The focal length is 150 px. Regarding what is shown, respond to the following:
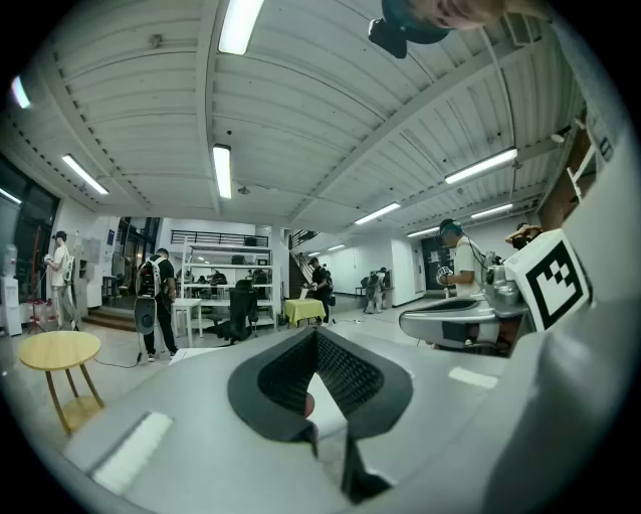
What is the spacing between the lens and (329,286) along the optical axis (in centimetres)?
364.1

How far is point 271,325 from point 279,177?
3243 millimetres

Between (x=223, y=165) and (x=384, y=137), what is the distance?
6.554 ft

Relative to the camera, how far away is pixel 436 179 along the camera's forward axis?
7.956ft

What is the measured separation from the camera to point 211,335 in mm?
2430

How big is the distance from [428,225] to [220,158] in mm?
5866

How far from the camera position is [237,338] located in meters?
1.763

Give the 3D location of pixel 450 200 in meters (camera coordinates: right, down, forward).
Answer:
(3.402, -1.454, 3.137)

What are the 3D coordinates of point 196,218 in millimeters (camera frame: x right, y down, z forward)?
(-3156, -972, 3142)

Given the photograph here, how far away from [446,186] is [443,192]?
151 millimetres

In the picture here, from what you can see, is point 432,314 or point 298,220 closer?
point 432,314

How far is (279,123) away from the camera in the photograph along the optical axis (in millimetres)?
1403

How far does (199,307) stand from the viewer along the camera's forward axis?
2360 millimetres

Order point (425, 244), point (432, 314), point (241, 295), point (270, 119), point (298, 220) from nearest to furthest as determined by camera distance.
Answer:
point (432, 314)
point (270, 119)
point (241, 295)
point (298, 220)
point (425, 244)

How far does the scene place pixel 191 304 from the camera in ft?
6.255

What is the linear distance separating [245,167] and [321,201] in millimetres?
1825

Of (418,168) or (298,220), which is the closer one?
(418,168)

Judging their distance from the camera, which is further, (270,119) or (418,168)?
(418,168)

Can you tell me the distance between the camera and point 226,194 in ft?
7.139

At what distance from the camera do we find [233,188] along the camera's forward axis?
2609mm

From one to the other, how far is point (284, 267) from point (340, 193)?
388.1 centimetres

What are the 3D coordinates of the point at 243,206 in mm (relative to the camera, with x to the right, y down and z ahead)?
(-1895, -1245, 3396)

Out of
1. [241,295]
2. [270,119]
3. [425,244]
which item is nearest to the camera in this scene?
[270,119]
